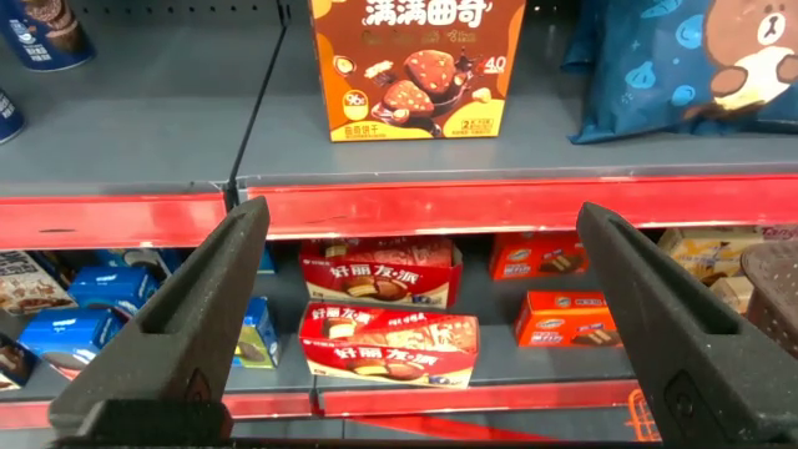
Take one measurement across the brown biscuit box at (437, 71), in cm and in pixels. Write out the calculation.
Actual span ≈ 13.3 cm
Opposite edges: (321, 71), (510, 71)
Span in pixels = 510 - 321 = 189 px
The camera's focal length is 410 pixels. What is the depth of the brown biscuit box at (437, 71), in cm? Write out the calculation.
Depth = focal length · actual span / span in pixels = 410 · 13.3 / 189 = 28.9 cm
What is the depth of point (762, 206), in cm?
31.7
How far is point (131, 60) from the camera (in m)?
0.424
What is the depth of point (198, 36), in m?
0.457
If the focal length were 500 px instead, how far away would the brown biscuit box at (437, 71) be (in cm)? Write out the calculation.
Depth = focal length · actual span / span in pixels = 500 · 13.3 / 189 = 35.2 cm
